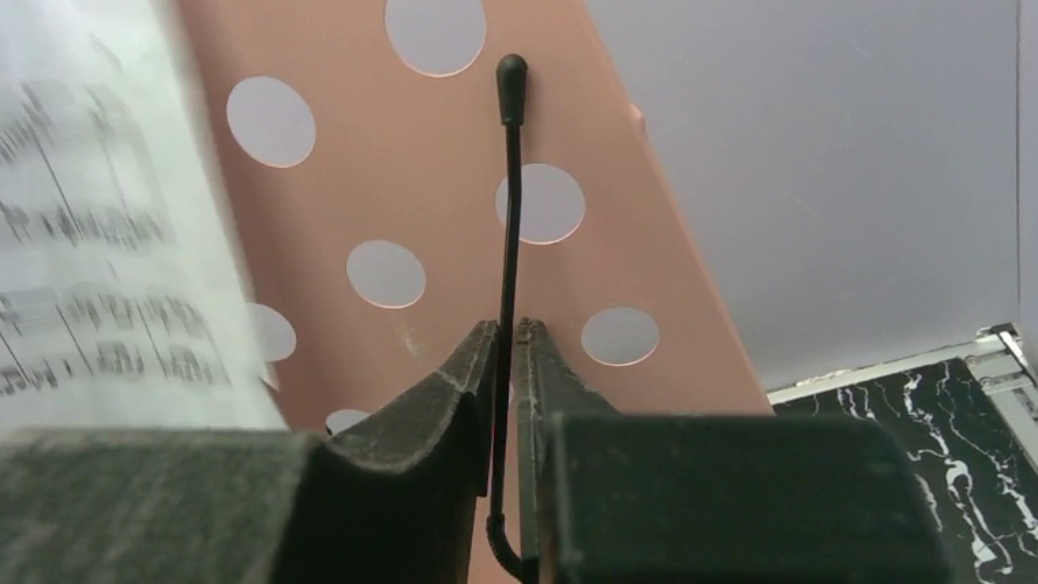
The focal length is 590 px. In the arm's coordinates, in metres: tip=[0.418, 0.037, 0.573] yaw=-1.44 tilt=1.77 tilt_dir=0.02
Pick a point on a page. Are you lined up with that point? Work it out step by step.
Page: pixel (107, 341)
Spot straight below the gripper: (504, 332)
Error right in the image: about -0.100 m
Error up in the image: about 0.008 m
Image right, in the arm's axes = (cos(yaw), sin(yaw)) = (cos(-1.44), sin(-1.44)) = (0.130, -0.991)
Image up, in the arm's axes = (-sin(yaw), cos(yaw)) = (0.991, 0.130)
Move = error right * image right + error up * image up = -0.100 * (0.130, -0.991) + 0.008 * (0.991, 0.130) = (-0.005, 0.100) m
Target = tip + move = (0.418, 0.037) + (-0.005, 0.100) = (0.413, 0.137) m
Length of the move = sqrt((-0.005)^2 + 0.100^2) = 0.100 m
Lined up (within 0.02 m)? 0.100 >= 0.02, so no
